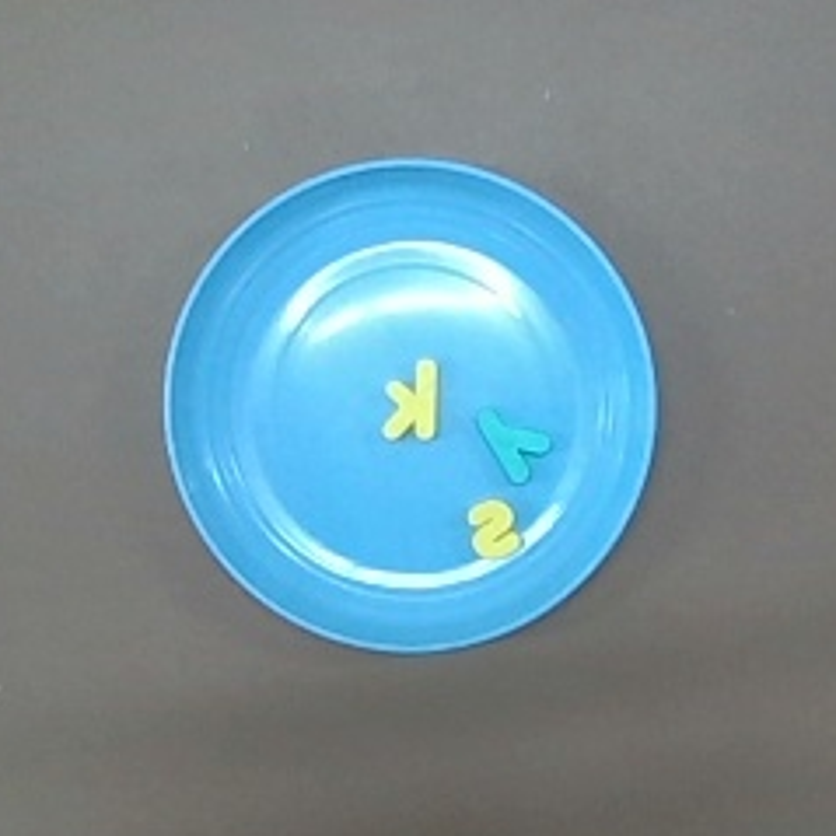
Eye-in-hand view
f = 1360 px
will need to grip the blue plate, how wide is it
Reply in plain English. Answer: The blue plate has a width of 7.8 inches.
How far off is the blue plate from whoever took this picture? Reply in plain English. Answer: From where the picture was taken, the blue plate is about 22.0 inches away.
